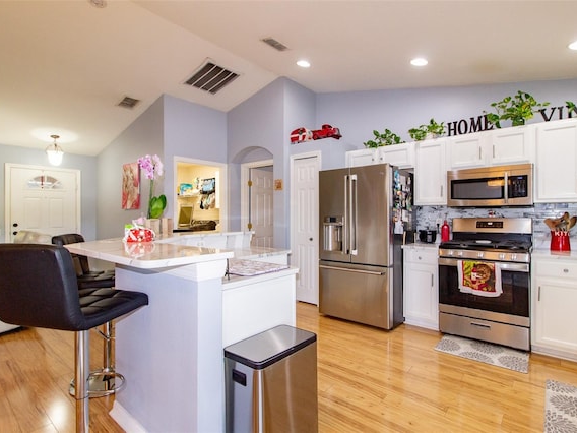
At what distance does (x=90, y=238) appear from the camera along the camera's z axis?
6.83 m

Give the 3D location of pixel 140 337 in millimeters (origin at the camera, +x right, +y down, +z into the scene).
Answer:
(-810, 667, 1778)

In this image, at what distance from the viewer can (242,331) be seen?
166 cm

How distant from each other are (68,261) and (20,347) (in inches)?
103

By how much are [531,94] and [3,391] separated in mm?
5367

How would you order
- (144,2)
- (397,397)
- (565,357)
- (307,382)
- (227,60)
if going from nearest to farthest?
(307,382), (397,397), (565,357), (144,2), (227,60)

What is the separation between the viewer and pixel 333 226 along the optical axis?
377 cm

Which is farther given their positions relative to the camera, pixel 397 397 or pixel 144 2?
pixel 144 2

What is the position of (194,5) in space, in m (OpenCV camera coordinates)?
(-0.87, -1.96, 3.00)

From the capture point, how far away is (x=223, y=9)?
9.66 feet

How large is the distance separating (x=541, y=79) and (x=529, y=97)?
0.62 m

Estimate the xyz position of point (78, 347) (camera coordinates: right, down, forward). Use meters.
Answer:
(-0.97, 0.61, 1.51)

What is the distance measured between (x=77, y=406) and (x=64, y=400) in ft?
3.22

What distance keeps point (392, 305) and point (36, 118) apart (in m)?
5.76

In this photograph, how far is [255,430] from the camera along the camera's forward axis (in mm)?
1432

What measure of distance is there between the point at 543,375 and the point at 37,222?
7.71 meters

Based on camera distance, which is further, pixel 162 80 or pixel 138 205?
pixel 138 205

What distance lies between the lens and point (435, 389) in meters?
2.22

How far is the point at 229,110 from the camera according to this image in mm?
5442

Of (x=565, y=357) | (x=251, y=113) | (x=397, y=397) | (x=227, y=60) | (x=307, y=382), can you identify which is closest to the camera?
(x=307, y=382)

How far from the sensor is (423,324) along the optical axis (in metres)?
3.42

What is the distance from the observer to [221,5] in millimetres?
2882

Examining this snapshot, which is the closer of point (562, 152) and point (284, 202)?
point (562, 152)
